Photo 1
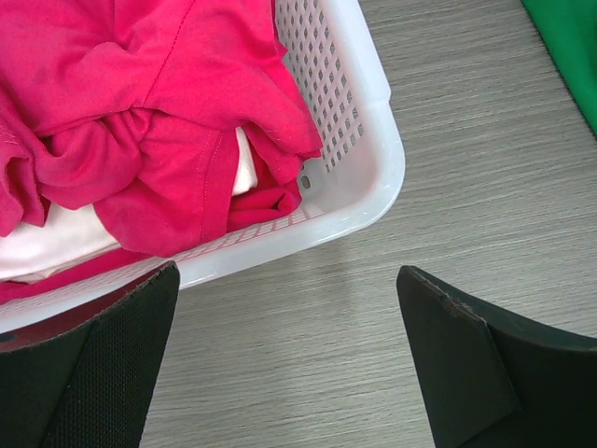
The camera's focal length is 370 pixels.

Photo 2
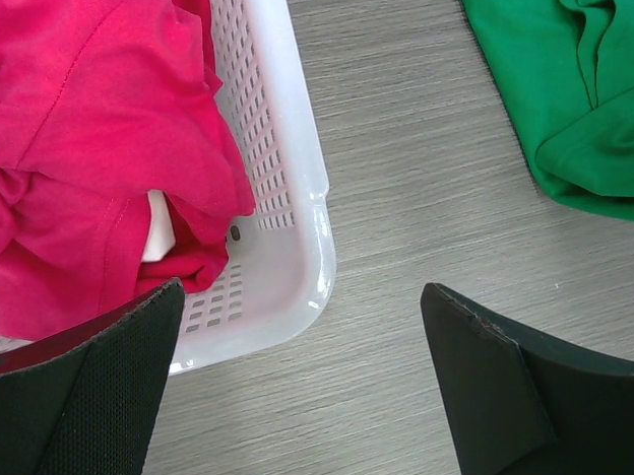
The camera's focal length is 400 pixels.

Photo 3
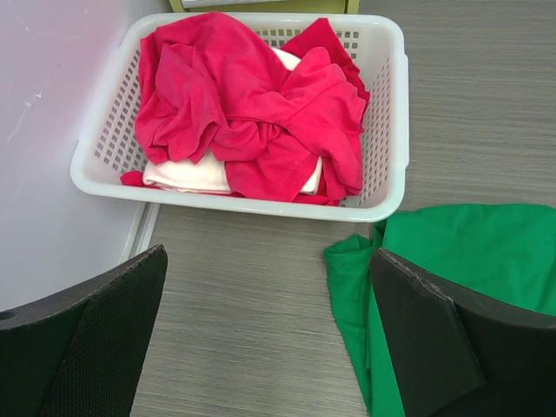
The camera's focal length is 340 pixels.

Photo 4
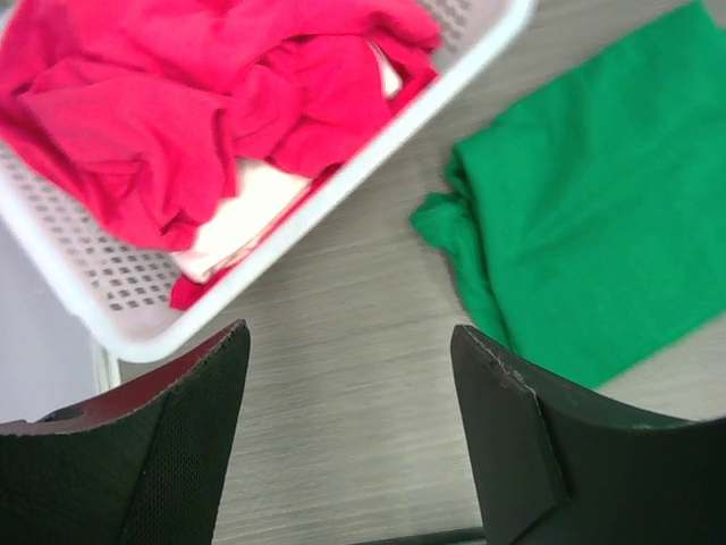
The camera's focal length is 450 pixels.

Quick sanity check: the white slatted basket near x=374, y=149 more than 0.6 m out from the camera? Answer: No.
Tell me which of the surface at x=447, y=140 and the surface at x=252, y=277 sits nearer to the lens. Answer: The surface at x=252, y=277.
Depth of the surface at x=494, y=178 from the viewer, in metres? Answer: About 0.301 m.
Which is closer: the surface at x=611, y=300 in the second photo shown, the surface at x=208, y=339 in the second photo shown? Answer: The surface at x=208, y=339 in the second photo shown.
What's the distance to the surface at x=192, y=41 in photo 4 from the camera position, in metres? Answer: About 0.281 m.
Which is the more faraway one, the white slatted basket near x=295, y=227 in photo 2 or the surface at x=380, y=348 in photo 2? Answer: The surface at x=380, y=348 in photo 2.
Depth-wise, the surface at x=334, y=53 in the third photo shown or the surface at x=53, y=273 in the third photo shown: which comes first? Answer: The surface at x=53, y=273 in the third photo shown.
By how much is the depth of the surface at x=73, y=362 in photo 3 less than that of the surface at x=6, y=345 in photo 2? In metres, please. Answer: 0.123 m.
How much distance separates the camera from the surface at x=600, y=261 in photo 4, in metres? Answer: About 0.308 m.
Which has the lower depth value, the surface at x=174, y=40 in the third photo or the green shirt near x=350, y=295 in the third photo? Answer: The green shirt near x=350, y=295 in the third photo.
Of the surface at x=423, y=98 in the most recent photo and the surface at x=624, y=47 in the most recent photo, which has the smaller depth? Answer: The surface at x=423, y=98 in the most recent photo.
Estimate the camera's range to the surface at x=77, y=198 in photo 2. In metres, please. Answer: About 0.183 m.
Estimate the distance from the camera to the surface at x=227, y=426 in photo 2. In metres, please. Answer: About 0.283 m.
